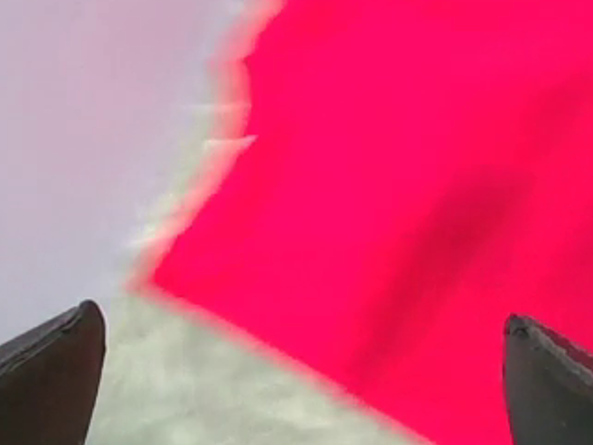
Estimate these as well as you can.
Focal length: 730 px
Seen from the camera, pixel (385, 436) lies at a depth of 38.0 cm.
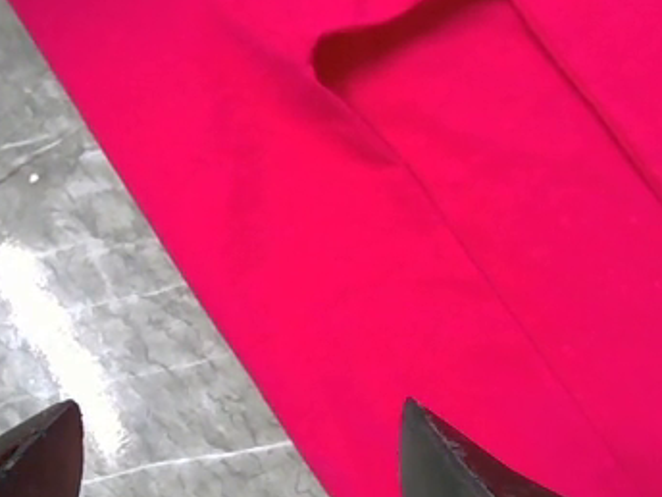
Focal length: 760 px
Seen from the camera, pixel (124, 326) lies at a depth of 32.2 cm.
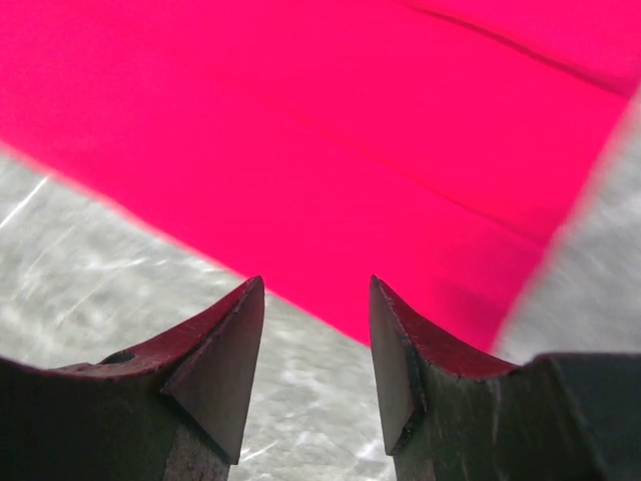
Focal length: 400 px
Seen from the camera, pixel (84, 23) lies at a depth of 22.9 cm.
